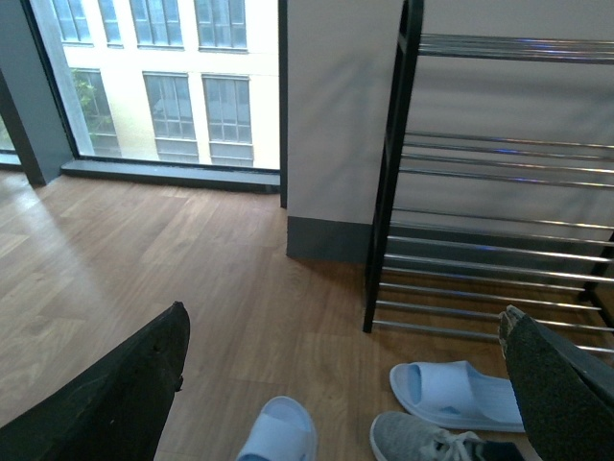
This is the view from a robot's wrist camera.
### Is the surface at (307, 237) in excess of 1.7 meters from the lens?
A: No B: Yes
A

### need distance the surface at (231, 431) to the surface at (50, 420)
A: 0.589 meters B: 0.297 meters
A

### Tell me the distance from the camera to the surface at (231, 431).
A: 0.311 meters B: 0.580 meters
B

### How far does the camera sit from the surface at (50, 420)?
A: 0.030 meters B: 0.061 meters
B

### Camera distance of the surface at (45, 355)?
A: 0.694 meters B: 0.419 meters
A

